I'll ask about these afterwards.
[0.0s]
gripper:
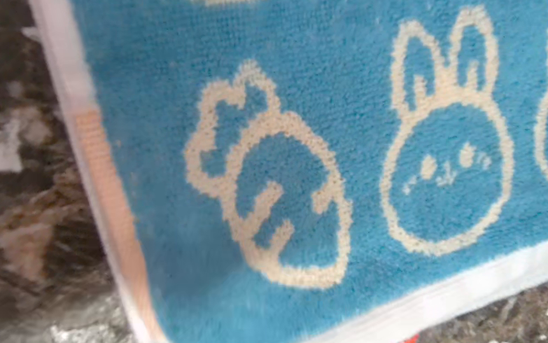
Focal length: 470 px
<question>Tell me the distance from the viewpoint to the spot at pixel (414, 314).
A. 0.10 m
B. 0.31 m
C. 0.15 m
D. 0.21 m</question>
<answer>C. 0.15 m</answer>
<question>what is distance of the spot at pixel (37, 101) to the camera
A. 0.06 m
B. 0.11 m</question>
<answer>B. 0.11 m</answer>
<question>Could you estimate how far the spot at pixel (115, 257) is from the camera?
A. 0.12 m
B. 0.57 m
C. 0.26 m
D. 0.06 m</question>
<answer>A. 0.12 m</answer>
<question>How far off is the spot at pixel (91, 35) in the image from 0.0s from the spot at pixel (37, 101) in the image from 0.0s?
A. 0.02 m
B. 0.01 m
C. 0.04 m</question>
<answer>A. 0.02 m</answer>
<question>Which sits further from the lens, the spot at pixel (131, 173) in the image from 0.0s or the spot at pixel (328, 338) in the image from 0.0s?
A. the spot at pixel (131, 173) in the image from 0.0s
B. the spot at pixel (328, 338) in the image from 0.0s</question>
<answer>B. the spot at pixel (328, 338) in the image from 0.0s</answer>
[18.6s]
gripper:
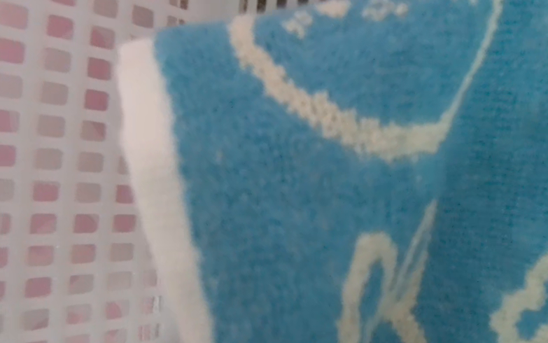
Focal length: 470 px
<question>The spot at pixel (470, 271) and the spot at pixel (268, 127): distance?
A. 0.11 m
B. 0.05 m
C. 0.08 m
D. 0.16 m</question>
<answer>B. 0.05 m</answer>
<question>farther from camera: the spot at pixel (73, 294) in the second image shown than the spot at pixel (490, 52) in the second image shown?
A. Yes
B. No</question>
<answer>A. Yes</answer>
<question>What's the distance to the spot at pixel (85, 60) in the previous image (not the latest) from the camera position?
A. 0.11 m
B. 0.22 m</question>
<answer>A. 0.11 m</answer>
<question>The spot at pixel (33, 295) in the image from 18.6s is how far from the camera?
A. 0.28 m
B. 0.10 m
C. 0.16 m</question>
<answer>C. 0.16 m</answer>
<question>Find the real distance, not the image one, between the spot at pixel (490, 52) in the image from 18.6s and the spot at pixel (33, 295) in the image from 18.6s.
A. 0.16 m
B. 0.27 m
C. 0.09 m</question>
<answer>A. 0.16 m</answer>
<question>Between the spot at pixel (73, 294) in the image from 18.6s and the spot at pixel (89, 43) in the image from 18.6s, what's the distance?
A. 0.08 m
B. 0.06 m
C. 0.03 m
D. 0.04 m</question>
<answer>A. 0.08 m</answer>
